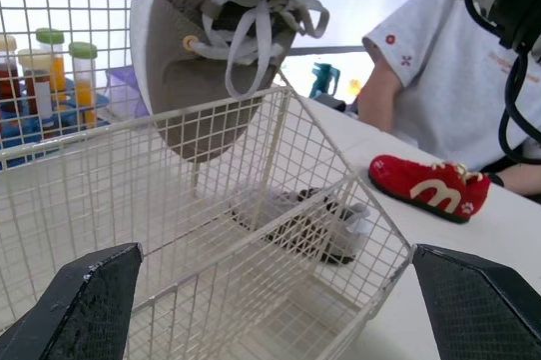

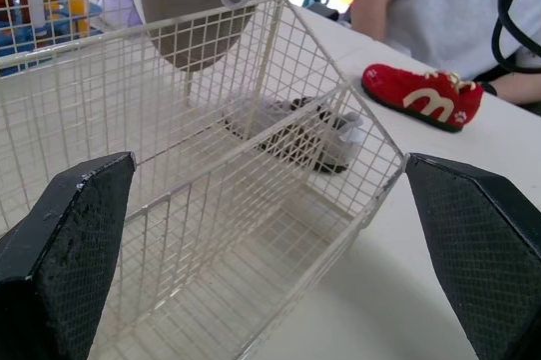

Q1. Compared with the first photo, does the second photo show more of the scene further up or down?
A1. down

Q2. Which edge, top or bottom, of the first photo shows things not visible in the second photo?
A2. top

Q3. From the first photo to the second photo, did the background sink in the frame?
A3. no

